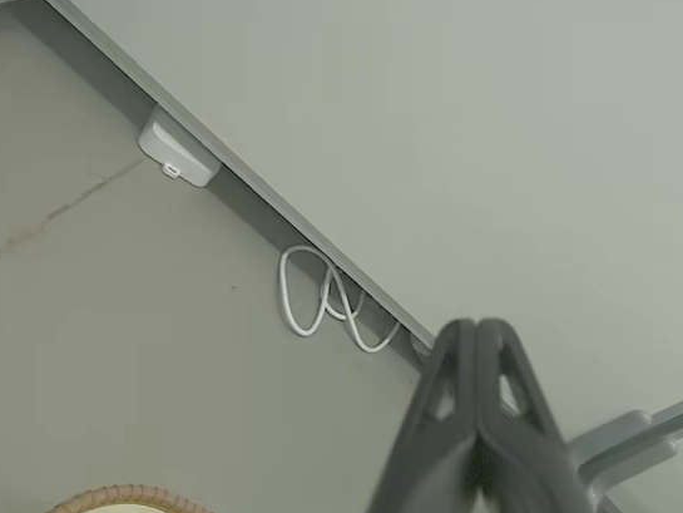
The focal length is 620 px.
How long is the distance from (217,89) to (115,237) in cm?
20.2

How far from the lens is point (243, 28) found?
28.41 inches

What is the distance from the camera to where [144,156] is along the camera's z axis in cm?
82.5

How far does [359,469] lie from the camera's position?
75.7 centimetres

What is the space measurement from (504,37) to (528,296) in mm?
337

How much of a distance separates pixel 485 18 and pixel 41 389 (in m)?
0.54

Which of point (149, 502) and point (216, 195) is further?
point (216, 195)

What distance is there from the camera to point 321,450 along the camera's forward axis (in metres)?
0.74

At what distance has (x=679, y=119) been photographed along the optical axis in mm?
619

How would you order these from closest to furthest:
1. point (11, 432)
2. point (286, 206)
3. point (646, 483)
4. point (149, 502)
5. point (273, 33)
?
point (149, 502) < point (11, 432) < point (273, 33) < point (286, 206) < point (646, 483)

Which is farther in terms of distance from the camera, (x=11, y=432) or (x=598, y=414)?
(x=598, y=414)

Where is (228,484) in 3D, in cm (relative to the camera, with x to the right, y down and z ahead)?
(-10.9, 22.8, 64.0)

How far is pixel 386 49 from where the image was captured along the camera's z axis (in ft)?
2.24

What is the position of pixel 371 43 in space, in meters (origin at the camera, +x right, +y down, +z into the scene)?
(0.035, -0.229, 0.685)

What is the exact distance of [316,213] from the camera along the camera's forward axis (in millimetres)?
823

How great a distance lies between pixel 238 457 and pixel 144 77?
1.465 ft

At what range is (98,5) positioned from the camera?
75.9 cm

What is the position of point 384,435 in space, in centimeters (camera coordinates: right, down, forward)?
(5.7, 24.0, 81.7)

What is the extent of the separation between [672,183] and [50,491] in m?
0.68

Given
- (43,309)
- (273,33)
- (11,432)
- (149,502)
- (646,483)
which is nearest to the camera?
(149,502)

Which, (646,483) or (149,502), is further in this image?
(646,483)

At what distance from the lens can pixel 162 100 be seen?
797 mm

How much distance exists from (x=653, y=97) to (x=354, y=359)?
20.11 inches
